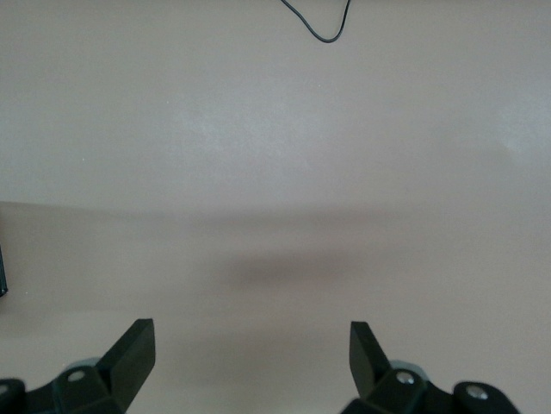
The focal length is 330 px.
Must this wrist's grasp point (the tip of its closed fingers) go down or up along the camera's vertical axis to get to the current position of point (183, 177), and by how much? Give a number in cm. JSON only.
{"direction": "up", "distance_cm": 11.0}

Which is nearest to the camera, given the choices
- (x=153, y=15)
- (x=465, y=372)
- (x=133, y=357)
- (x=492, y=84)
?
(x=133, y=357)

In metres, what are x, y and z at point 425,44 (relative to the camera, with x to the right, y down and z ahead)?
(0.238, -0.263, 0.531)

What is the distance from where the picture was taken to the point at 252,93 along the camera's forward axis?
529mm

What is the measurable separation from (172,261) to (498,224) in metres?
0.56

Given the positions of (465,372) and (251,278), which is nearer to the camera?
(251,278)

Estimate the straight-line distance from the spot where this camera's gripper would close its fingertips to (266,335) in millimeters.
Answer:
443

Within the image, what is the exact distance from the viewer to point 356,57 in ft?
1.74

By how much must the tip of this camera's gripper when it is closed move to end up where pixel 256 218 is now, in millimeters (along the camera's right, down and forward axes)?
(-23, -43, 389)

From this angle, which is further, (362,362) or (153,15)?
(153,15)

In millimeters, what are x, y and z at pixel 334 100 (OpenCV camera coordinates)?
(92, -174, 536)

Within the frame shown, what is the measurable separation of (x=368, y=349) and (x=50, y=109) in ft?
1.95

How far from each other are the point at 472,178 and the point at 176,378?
2.019 ft

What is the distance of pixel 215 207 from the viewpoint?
54.8cm

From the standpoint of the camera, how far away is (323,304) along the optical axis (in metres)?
0.57

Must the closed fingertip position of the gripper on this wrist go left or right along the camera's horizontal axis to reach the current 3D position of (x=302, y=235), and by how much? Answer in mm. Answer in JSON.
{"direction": "right", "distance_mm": 53}

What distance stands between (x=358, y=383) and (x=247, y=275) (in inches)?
17.33

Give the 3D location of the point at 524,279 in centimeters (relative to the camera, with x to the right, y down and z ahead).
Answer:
(43.9, 12.7, 58.6)

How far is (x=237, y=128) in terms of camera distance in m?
0.53

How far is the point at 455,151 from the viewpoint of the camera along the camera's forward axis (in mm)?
554

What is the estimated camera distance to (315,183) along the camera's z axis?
1.806ft

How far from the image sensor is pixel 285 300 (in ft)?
1.88

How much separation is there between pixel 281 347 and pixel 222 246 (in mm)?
207

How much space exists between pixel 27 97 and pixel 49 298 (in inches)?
12.88

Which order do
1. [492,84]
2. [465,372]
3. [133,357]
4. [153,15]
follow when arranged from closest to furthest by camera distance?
[133,357] → [153,15] → [492,84] → [465,372]

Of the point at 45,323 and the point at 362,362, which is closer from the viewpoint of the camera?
the point at 362,362

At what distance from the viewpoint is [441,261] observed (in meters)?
0.58
